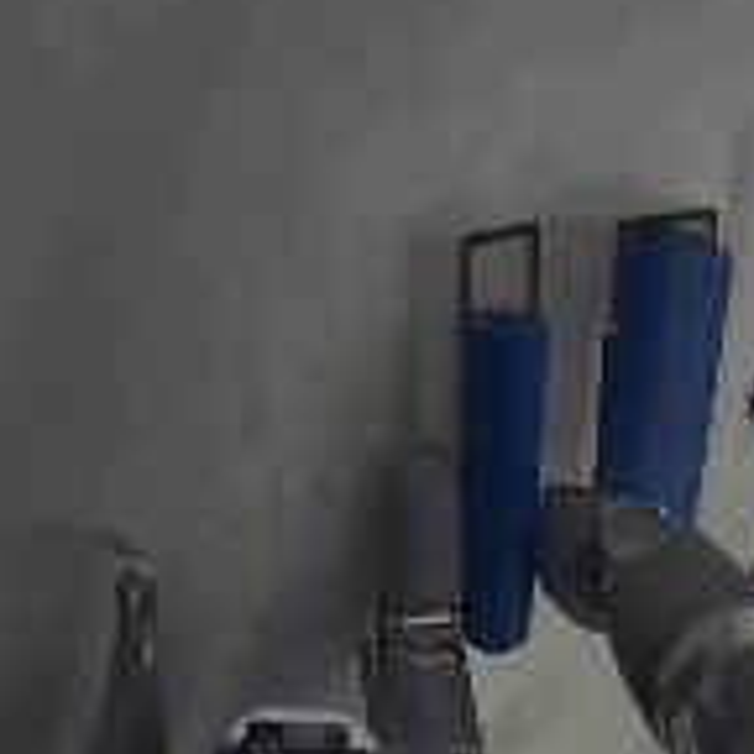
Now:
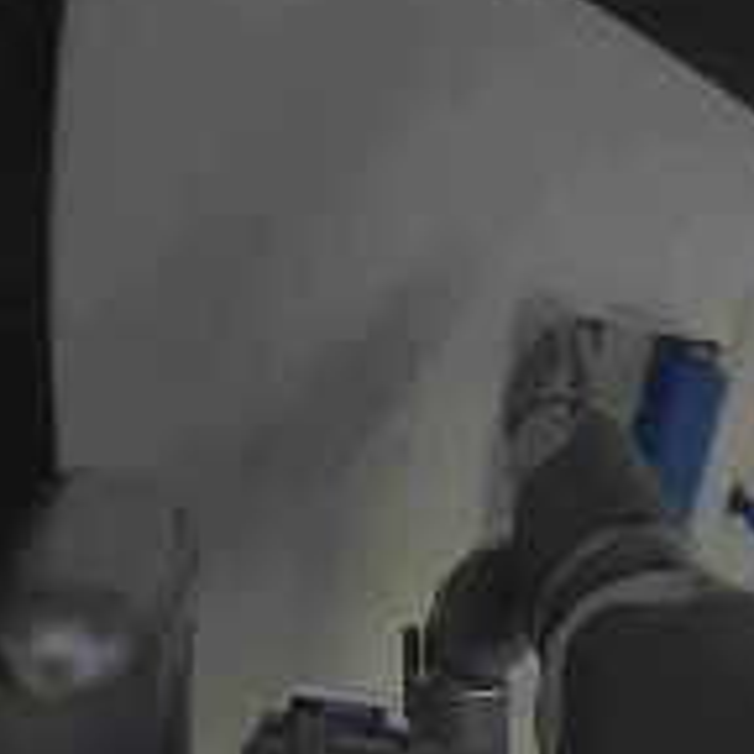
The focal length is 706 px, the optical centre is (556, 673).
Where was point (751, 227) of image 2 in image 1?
[742, 43]
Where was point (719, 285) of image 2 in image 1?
[710, 123]
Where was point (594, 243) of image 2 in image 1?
[520, 106]
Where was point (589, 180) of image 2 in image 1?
[496, 16]
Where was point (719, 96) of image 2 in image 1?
out of view
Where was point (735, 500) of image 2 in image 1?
out of view
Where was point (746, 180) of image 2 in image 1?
out of view
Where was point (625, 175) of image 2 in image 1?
out of view
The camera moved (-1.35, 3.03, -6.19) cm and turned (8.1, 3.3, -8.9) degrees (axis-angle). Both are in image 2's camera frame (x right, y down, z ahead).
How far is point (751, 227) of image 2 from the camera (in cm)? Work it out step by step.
Match in image 1: (742, 43)
Lens distortion: too large to triangulate
Depth by eye ≈ 26.0 cm
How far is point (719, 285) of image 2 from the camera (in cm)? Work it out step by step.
Match in image 1: (710, 123)
Lens distortion: too large to triangulate
Depth by eye ≈ 26.0 cm
